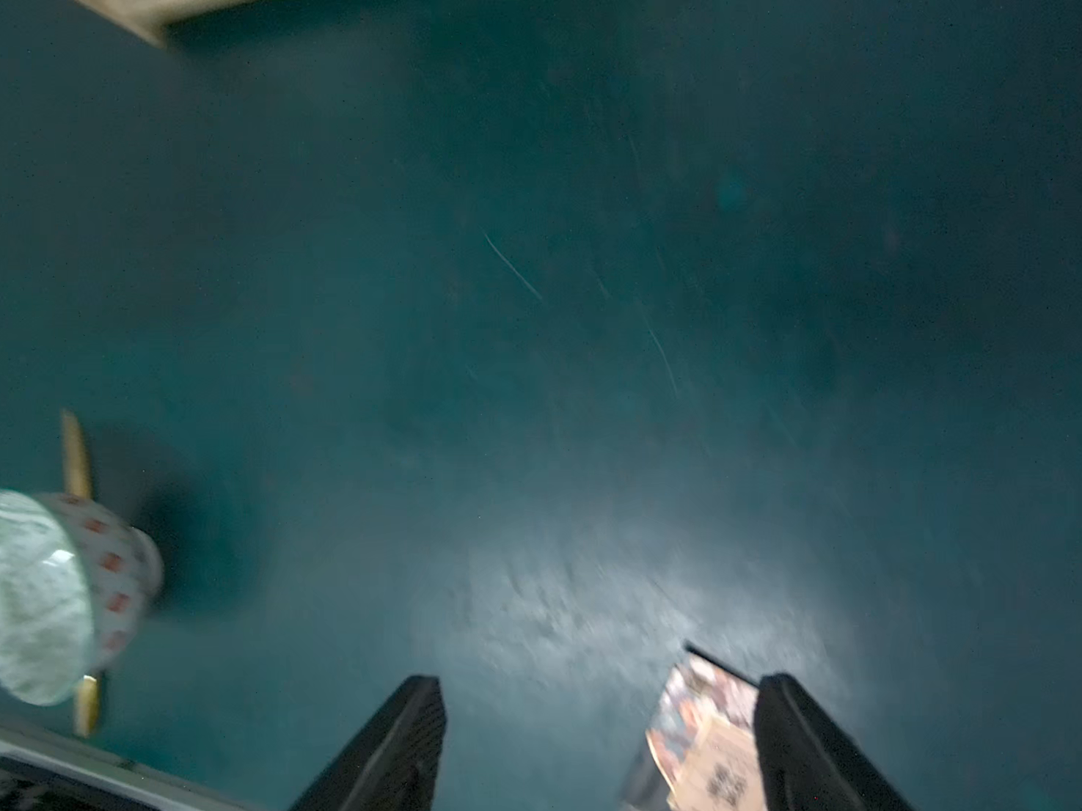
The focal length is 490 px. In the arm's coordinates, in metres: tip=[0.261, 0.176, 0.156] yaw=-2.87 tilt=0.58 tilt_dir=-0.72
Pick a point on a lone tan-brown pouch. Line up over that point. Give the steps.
Lone tan-brown pouch: at (705, 760)
Where the gripper would land: (691, 553)
Offset right in the image ≈ 0.005 m
Offset up in the image ≈ -0.090 m
Image right, in the arm's axes = (cos(yaw), sin(yaw)) = (cos(-2.87), sin(-2.87)) = (-0.963, -0.268)
Image up, in the arm's axes = (-sin(yaw), cos(yaw)) = (0.268, -0.963)
Move = offset right × image right + offset up × image up = 0.005 × (-0.963, -0.268) + (-0.090) × (0.268, -0.963) = (-0.029, 0.085) m
New position = tip + move = (0.261, 0.176) + (-0.029, 0.085) = (0.232, 0.261) m
Length of the move = √((-0.029)² + 0.085²) = 0.090 m
Lined up already (within 0.02 m)? 0.090 ≥ 0.02, so no
